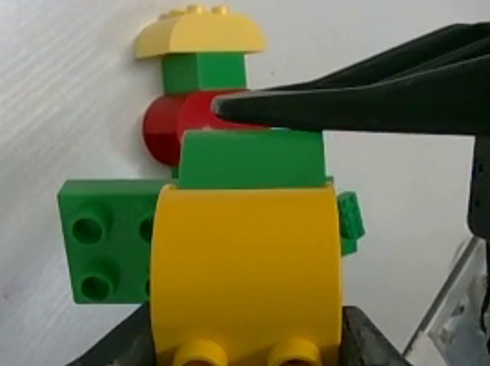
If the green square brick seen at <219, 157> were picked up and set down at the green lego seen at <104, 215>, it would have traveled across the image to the left.
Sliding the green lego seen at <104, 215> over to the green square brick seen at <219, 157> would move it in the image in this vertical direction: up.
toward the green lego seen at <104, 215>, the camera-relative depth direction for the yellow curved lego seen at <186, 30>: closer
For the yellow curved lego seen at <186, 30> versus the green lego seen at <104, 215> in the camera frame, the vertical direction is up.
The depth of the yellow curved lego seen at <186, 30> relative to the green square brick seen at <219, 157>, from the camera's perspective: farther.
